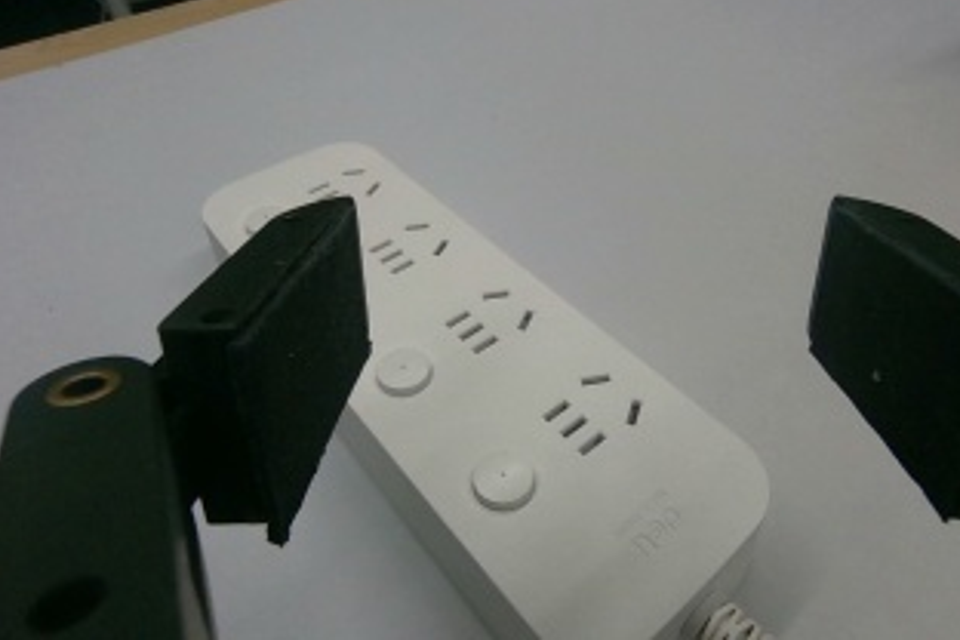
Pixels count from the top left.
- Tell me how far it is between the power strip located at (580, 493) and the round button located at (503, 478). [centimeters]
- Around 2 centimeters.
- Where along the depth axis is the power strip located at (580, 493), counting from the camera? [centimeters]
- Around 15 centimeters.
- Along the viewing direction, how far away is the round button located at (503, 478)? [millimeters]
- Around 154 millimeters.
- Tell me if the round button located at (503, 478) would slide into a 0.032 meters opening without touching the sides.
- Yes.
